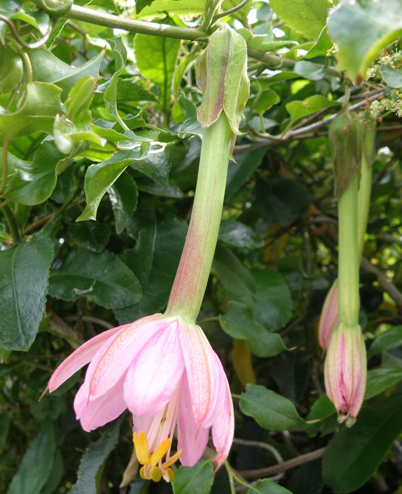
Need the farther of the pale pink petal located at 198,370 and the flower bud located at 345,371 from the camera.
The flower bud.
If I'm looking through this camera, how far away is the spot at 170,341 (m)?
0.261m.
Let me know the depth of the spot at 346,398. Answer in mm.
312mm.
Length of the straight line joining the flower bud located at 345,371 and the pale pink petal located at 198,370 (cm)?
9.0cm.
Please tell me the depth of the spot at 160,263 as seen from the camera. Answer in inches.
14.7in.
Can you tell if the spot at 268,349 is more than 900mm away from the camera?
No.
